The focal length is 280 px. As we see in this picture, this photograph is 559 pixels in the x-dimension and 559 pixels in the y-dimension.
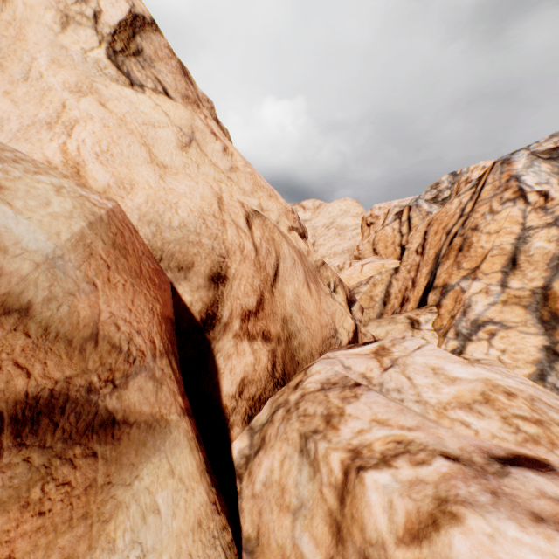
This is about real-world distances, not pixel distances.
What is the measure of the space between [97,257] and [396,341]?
605cm

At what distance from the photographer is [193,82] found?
1095cm

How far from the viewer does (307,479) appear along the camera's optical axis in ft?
10.4

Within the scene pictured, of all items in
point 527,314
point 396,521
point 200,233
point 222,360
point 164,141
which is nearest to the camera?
point 396,521

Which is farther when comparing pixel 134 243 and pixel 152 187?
pixel 152 187

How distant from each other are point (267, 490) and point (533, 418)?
12.2 feet

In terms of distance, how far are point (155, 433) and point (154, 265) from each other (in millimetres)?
1965

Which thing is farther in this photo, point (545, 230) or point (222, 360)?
point (545, 230)

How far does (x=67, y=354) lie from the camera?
2.60 metres

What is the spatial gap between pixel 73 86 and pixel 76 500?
7117mm

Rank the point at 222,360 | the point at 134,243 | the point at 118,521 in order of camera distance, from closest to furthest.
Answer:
the point at 118,521, the point at 134,243, the point at 222,360

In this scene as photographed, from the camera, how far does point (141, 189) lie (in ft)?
16.9

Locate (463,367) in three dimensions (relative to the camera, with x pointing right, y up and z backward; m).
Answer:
(3.14, -1.50, -4.77)

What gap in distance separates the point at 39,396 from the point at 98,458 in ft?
2.59

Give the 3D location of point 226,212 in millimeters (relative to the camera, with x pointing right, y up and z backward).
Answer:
(-1151, 1455, -6086)

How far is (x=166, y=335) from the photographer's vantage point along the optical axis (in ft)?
11.2

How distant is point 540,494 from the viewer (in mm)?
2180

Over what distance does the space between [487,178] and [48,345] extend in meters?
18.7

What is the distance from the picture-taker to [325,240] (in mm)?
41625

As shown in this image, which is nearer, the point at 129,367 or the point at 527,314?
the point at 129,367

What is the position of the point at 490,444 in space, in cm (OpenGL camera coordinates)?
(208, -162, -276)

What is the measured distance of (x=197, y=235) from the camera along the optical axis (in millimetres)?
5379

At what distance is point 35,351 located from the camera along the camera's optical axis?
7.95ft
